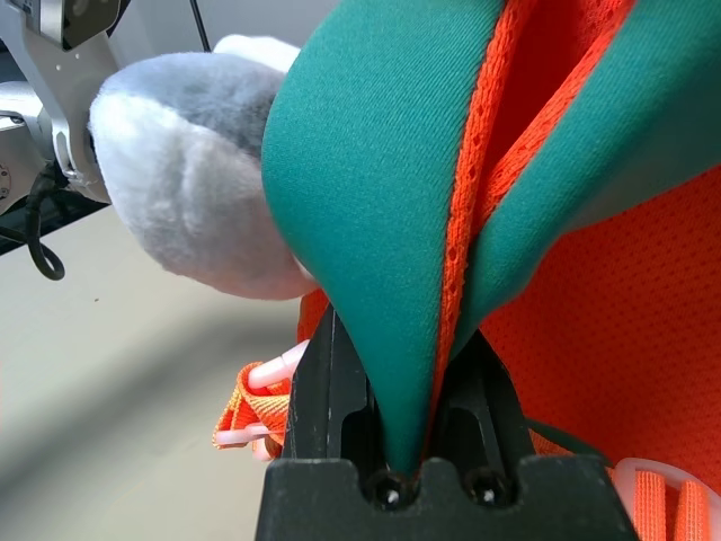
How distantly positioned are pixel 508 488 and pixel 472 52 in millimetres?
64

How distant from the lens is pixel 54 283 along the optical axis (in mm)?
513

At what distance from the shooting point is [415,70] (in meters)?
0.07

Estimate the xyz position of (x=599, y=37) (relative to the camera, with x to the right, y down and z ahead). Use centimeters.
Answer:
(3.7, -3.5, 6.6)

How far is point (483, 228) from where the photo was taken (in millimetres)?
70

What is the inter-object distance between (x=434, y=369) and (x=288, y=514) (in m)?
0.03

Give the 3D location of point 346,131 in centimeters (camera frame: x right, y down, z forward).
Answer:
(-0.1, -2.3, 7.4)

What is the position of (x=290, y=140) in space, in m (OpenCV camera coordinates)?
(-0.011, -0.023, 0.079)

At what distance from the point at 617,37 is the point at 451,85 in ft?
0.08

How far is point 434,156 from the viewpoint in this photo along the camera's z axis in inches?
2.69

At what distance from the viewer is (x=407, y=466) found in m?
0.08

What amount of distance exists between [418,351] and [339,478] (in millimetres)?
24

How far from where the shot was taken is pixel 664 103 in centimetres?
6.0

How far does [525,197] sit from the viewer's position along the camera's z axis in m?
0.07

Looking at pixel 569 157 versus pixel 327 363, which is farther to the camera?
pixel 327 363

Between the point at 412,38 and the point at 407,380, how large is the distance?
0.06 metres

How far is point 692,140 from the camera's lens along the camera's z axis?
7.0cm

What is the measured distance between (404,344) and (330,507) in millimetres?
28

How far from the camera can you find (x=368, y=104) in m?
0.07

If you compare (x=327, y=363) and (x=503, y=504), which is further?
(x=327, y=363)
